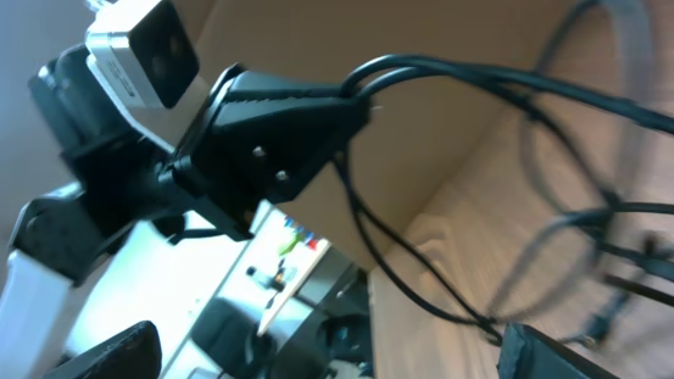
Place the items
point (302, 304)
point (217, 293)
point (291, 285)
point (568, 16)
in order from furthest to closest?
1. point (217, 293)
2. point (302, 304)
3. point (291, 285)
4. point (568, 16)

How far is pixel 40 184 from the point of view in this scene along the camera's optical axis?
2527 mm

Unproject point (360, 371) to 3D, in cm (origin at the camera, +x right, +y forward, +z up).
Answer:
(14.6, 244.8, -114.0)

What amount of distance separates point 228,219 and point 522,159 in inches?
21.29

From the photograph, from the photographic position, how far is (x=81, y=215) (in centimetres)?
26.5

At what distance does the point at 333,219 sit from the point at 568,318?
590mm

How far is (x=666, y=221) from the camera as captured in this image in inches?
13.62

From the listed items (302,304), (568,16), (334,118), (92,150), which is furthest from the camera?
(302,304)

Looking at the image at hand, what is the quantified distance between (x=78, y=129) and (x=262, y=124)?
139mm

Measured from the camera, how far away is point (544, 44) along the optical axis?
75.4 centimetres

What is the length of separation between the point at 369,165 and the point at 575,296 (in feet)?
1.739

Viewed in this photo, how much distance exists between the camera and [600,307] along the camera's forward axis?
0.354 metres

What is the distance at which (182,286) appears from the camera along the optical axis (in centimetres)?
288.8

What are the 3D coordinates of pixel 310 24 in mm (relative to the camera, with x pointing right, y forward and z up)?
(-54, 796, 329)

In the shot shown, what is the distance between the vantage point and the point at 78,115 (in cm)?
24.7

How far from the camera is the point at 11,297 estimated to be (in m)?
0.302

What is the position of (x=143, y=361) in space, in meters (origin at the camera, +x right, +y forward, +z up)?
(-0.042, 0.085, -0.038)

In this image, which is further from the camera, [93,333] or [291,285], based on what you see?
[93,333]

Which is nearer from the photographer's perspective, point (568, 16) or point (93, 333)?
point (568, 16)

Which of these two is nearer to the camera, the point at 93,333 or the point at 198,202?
the point at 198,202

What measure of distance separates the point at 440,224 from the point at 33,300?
0.619 metres

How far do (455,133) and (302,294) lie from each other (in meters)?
2.047

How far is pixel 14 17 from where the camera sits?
2229mm
